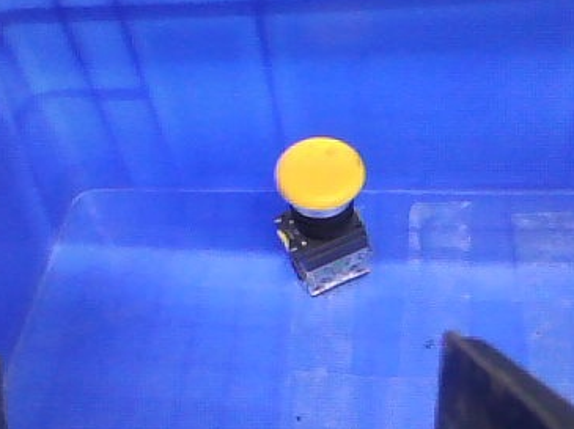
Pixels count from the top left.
Measured across, the yellow button comes to 3.6 cm.
Of the two, the yellow button and the blue crate near (32,183), the one nearest the camera is the yellow button.
Going straight from the blue crate near (32,183) to the yellow button near (320,172) covers 15.6 cm.
